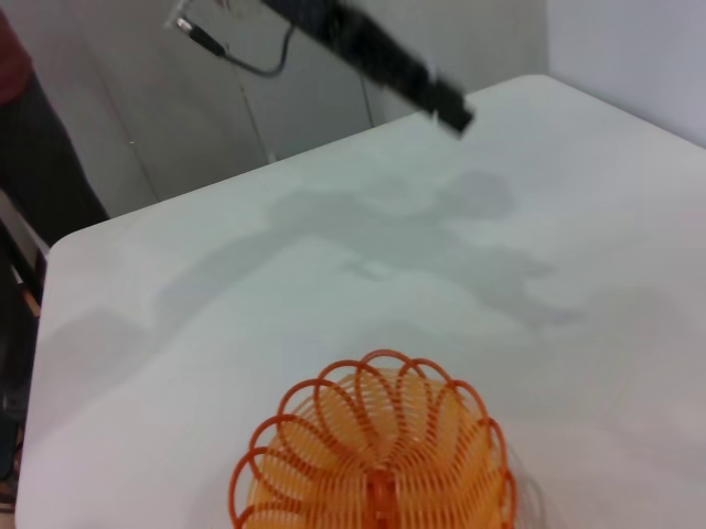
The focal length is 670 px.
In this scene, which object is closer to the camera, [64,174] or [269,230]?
[269,230]

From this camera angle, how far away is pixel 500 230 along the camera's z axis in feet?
1.87

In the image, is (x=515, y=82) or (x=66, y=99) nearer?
(x=515, y=82)

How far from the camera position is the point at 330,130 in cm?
195.1

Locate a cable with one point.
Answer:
(266,73)

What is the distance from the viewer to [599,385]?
0.42 m

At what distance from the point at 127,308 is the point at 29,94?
29.02 inches

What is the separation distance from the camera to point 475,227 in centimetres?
58.1

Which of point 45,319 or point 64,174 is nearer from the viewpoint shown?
point 45,319

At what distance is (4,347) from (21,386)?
12.1 centimetres

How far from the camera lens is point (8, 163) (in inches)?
46.30

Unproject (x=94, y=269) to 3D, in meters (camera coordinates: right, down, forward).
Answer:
(-0.259, 0.003, 0.656)

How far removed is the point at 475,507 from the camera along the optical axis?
1.078ft

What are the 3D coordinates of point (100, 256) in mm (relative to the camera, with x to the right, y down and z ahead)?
(-261, -10, 676)

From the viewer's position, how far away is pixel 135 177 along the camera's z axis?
1.89m

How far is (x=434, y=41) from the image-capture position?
138.0 cm

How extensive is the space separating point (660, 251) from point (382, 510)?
0.981 ft

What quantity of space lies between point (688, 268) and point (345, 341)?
0.25 metres
